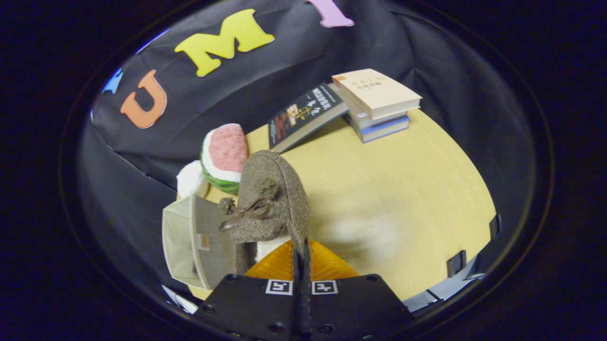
What's nearer the camera in this picture, the pale wooden worktop at pixel (403, 189) or pixel (412, 117)?
the pale wooden worktop at pixel (403, 189)
Looking at this photo, what's the depth of the dark book at pixel (303, 116)? Report lengths in meters.
0.414 meters
Is pixel (193, 130) nearer to the camera than the plush watermelon slice at pixel (225, 156), or the other way round?
the plush watermelon slice at pixel (225, 156)
